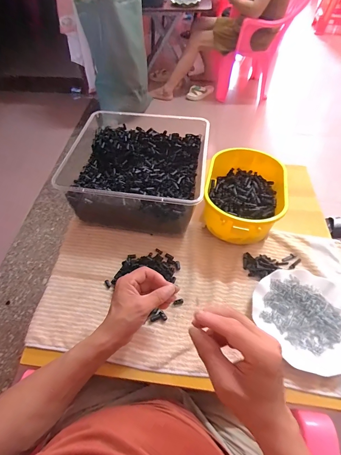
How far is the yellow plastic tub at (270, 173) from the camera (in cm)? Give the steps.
Endpoints: (245, 147), (245, 244)
True size: about 22.3 cm
Size in the image = 244 - 147 = 97 px
Focal length: about 270 px
Distance from the camera = focal length * true size / size in the image = 270 * 22.3 / 97 = 62.1 cm
